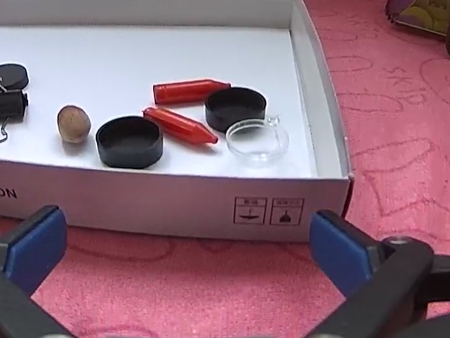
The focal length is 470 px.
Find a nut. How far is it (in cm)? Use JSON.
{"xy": [74, 125], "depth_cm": 23.2}
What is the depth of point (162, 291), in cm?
16.4
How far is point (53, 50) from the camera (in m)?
0.338
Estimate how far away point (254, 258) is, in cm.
17.6
